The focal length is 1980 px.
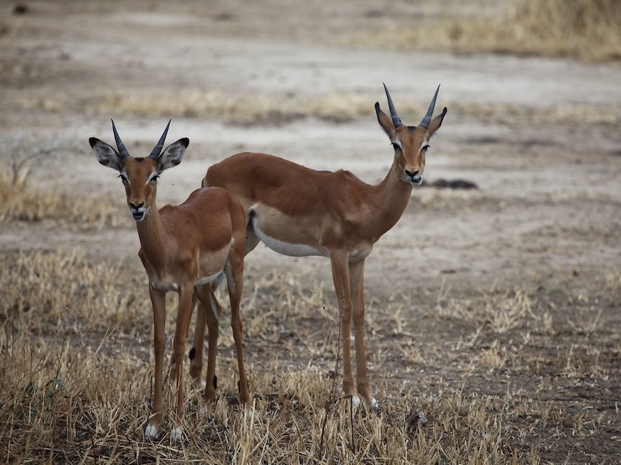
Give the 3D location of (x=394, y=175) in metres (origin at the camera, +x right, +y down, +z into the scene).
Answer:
(0.51, -0.35, 12.07)

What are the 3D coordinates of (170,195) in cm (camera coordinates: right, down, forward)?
(-155, -41, 2203)

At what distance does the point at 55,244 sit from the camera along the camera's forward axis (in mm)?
18749

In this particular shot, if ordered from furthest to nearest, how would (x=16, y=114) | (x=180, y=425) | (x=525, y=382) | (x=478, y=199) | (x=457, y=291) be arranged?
(x=16, y=114) → (x=478, y=199) → (x=457, y=291) → (x=525, y=382) → (x=180, y=425)

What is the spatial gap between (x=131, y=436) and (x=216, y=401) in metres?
1.18

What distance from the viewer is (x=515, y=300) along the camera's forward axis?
16.7m

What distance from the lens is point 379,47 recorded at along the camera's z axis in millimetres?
41555

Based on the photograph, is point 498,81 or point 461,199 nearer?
point 461,199

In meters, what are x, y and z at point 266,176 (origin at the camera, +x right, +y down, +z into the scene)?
(-0.28, -0.36, 12.71)

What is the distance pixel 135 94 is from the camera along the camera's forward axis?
3099 cm

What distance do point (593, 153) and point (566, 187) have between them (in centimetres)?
312

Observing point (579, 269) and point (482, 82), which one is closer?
point (579, 269)

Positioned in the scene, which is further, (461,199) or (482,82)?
(482,82)

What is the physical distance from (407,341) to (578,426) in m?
3.37

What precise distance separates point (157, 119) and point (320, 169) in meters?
4.86

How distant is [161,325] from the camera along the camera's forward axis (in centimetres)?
1037

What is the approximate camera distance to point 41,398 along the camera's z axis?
10986mm

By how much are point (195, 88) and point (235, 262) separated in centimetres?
2167

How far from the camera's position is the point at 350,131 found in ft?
94.1

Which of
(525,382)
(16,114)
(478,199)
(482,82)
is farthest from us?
(482,82)

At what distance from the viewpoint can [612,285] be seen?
17297 millimetres

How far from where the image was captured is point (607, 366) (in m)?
14.1

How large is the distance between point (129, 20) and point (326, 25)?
489cm
